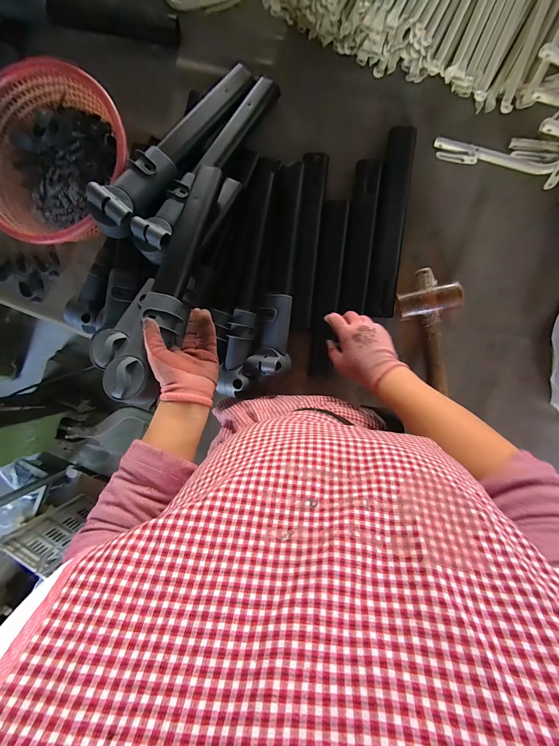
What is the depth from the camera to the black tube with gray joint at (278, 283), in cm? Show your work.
Opposite edges: (282, 167), (266, 376)
Actual size across the view ≈ 38.0 cm
Size in pixels = √((282 − 266)² + (376 − 167)²) = 210 px
Focal length ≈ 290 px
Depth = focal length × actual size ÷ size in pixels = 290 × 38.0 ÷ 210 = 52.5 cm
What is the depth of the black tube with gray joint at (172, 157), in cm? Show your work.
Opposite edges: (240, 64), (101, 230)
Actual size across the view ≈ 37.6 cm
Size in pixels = √((240 − 101)² + (230 − 64)²) = 217 px
Depth = focal length × actual size ÷ size in pixels = 290 × 37.6 ÷ 217 = 50.2 cm
